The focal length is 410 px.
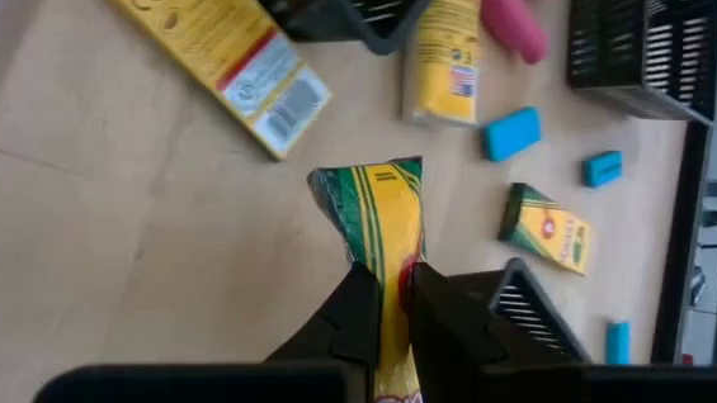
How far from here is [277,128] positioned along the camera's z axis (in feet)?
0.53

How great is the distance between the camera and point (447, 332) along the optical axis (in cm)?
6.9

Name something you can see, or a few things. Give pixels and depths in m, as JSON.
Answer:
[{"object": "yellow crayon box", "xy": [553, 230], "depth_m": 0.275}]

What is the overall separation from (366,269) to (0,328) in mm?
107

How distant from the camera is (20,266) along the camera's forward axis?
11.7 cm

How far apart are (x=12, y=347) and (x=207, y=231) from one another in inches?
2.56

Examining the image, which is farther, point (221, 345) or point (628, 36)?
point (628, 36)

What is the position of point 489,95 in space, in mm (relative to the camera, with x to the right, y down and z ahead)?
(80, -65, 254)

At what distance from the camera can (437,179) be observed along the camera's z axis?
8.96 inches

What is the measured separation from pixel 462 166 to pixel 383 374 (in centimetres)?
17.2

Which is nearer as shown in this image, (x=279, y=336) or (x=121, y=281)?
(x=121, y=281)

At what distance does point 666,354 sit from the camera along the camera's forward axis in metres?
0.41

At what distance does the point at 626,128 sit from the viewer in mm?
383

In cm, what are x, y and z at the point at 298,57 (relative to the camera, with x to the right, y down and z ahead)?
(-2.4, -5.7, 16.6)

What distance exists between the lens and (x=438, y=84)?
0.20 meters

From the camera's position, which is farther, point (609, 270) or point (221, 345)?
point (609, 270)

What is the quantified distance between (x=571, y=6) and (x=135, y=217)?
1.053 ft

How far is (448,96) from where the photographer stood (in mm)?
203
